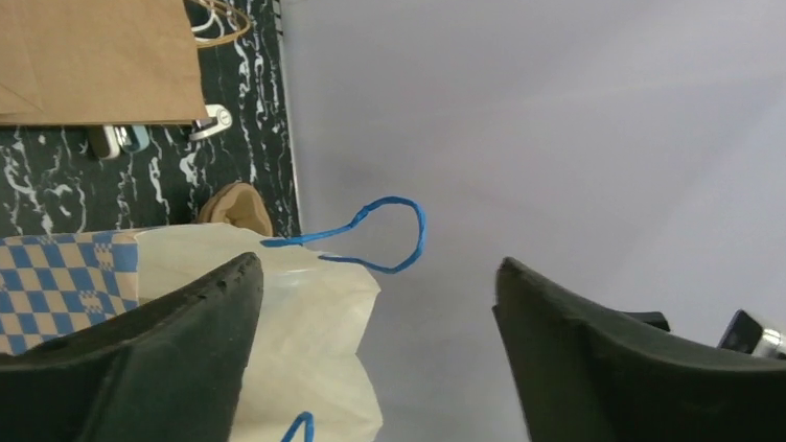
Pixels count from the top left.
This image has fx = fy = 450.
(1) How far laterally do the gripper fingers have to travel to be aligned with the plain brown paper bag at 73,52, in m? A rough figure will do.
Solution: left by 0.27 metres
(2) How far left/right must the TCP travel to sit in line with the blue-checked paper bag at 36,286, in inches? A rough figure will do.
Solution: left by 6 inches
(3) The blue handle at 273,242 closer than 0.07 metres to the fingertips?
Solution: no
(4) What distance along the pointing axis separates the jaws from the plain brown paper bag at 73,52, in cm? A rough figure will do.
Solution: 28 centimetres
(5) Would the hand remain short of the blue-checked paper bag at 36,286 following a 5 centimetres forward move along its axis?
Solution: no
